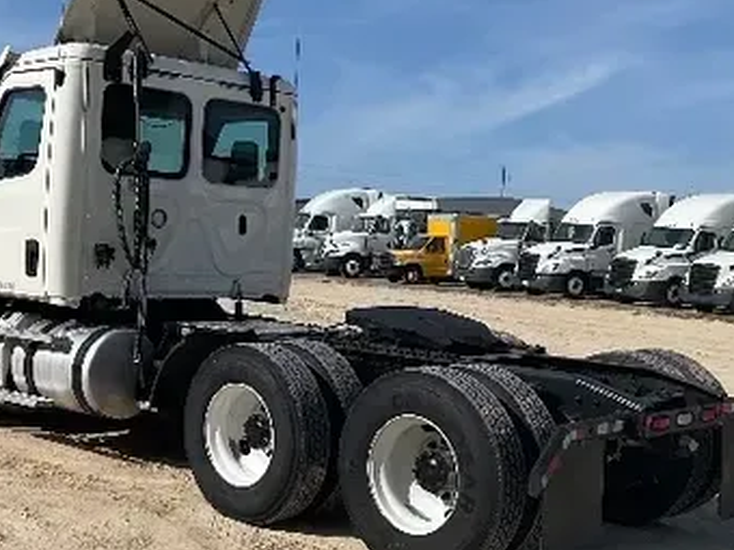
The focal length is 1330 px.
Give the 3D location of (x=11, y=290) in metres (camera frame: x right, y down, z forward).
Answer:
(-2.65, 0.11, 9.86)

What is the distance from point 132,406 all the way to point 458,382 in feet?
11.3

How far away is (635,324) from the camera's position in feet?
91.8

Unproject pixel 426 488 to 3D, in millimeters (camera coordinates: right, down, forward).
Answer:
(305, 1101, 6843)

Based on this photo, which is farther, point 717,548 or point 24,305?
point 24,305

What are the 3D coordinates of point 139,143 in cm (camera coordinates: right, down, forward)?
(-159, -92, 931)

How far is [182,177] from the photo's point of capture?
32.2 feet

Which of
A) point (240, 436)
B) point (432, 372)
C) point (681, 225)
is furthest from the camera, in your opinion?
point (681, 225)

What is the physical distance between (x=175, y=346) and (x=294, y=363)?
5.34ft

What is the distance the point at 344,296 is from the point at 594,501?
27.9m

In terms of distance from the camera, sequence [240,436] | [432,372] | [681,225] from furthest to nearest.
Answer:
[681,225]
[240,436]
[432,372]

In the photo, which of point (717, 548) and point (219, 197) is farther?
point (219, 197)

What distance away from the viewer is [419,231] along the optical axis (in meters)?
48.0

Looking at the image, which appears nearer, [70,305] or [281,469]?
[281,469]

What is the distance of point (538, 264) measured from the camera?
3850 centimetres

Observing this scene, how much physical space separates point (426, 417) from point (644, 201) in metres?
33.2

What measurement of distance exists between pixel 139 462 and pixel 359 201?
1590 inches

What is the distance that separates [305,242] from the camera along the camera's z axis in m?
46.5

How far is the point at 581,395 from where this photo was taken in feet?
22.2

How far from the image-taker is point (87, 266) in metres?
9.37

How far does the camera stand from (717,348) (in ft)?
72.8

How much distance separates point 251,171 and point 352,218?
37733mm

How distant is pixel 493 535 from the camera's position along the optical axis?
6219 mm
